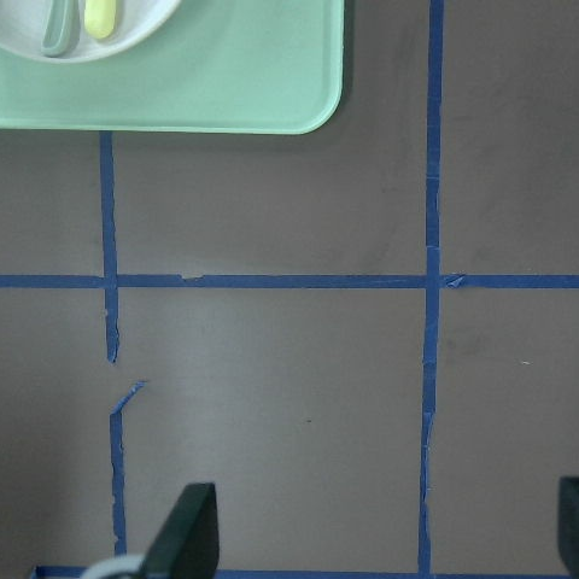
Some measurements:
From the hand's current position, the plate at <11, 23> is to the left.
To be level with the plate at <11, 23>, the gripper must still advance 26.4 cm.
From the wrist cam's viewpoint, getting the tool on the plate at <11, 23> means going up.
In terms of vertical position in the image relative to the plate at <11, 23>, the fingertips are further down.
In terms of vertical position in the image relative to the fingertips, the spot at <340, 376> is further up.
